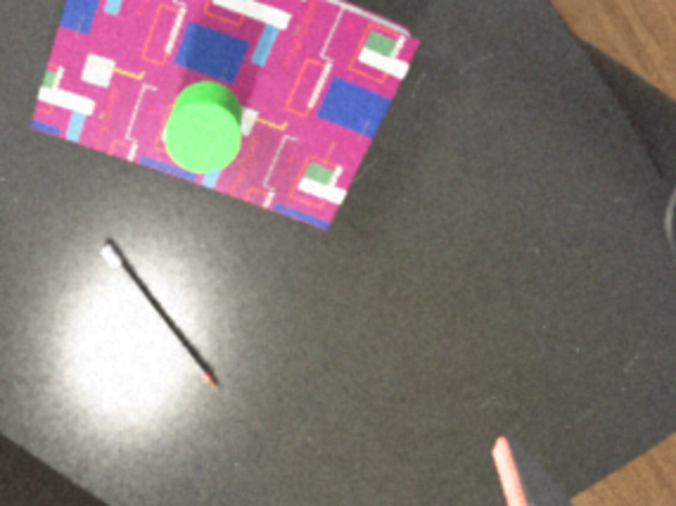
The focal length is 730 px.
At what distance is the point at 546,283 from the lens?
20.00 inches

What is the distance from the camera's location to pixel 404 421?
0.562 metres

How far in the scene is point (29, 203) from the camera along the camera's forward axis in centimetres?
44.5

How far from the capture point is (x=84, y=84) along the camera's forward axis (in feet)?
1.242

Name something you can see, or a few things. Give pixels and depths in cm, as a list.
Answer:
- cylinder (205,127): 36.0 cm
- pencil (157,314): 48.7 cm
- book (231,39): 37.6 cm

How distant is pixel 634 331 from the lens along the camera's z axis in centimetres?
53.6

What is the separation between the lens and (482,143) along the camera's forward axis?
0.453 metres

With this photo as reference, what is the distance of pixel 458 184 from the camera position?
18.32 inches
